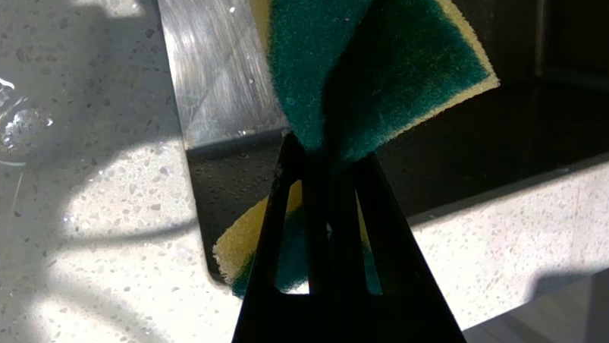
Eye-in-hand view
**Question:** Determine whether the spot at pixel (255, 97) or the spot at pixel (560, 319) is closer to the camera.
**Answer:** the spot at pixel (255, 97)

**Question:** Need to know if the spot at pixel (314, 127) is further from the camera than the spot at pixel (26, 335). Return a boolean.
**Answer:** false

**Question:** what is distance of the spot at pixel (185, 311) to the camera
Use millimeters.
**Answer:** ~269 millimeters

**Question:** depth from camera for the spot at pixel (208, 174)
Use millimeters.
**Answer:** ~429 millimeters

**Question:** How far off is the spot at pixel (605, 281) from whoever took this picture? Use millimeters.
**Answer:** ~634 millimeters

